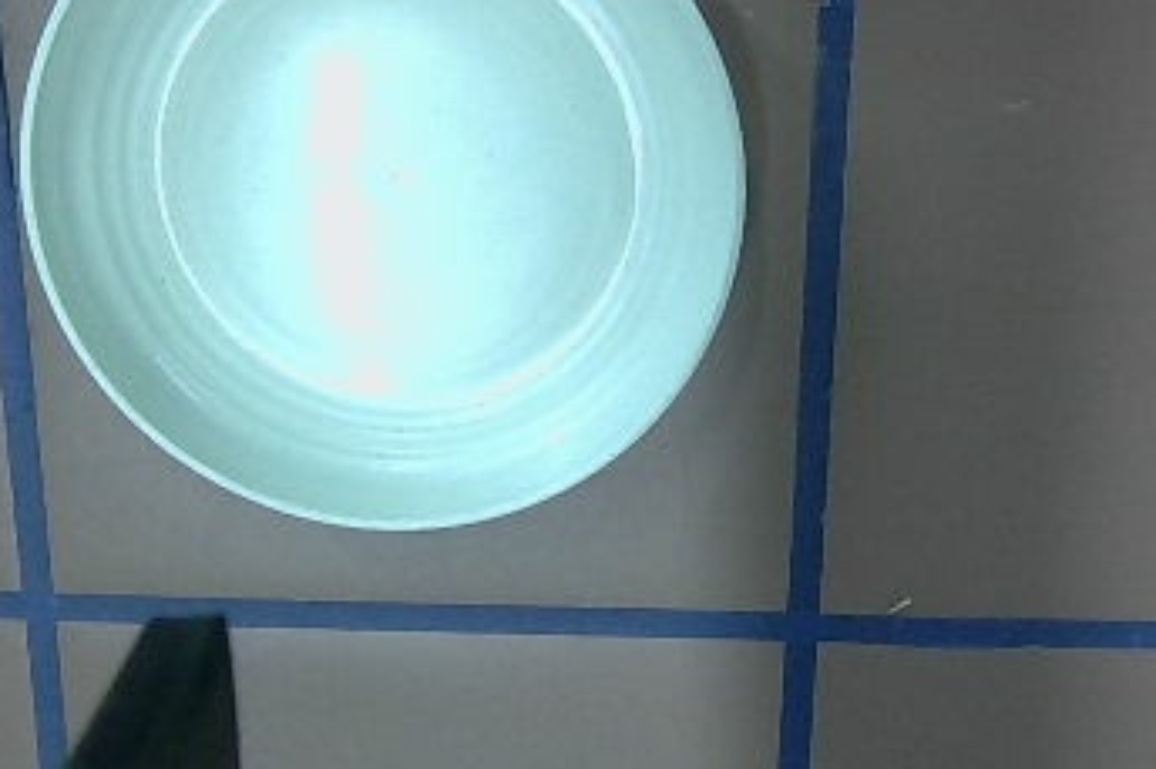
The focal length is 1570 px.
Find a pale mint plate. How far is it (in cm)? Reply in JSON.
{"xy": [381, 149], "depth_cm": 44.1}
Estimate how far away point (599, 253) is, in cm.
44.5
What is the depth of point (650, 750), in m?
0.497
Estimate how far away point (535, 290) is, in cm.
44.9
